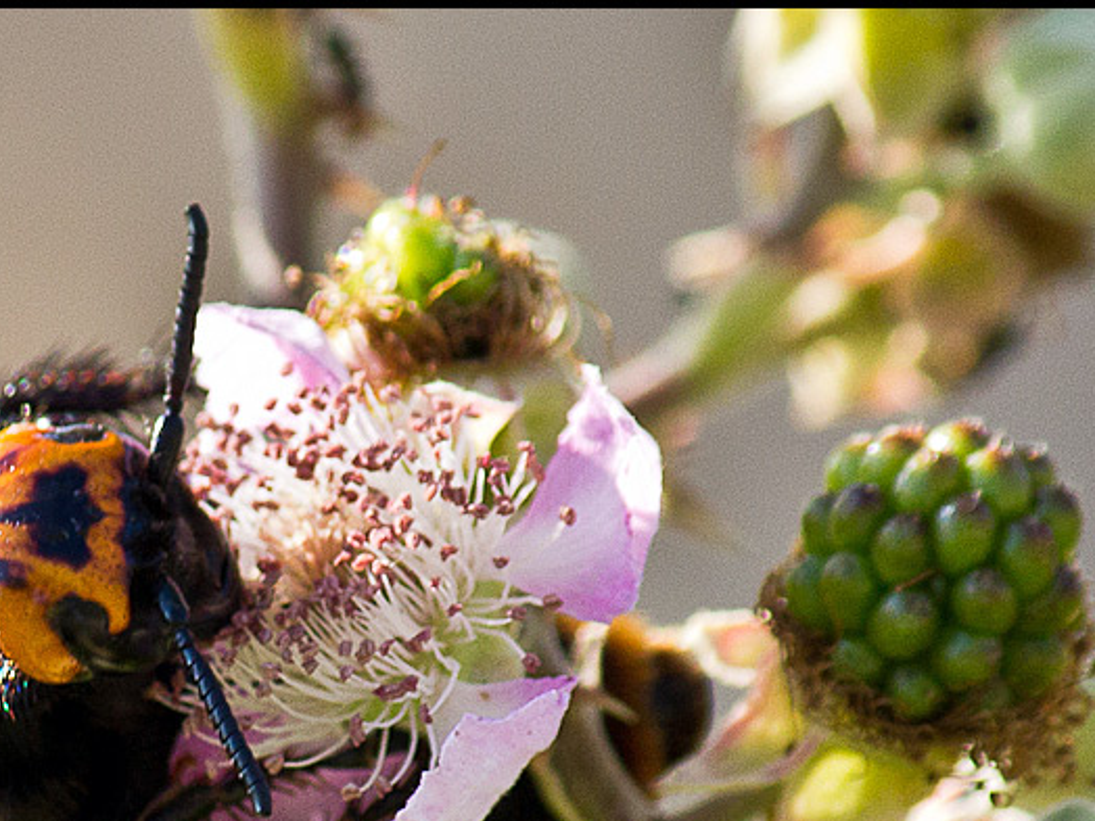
> Please work out how wide the green unripe blackberry @ (941,598) is.
1.1 cm.
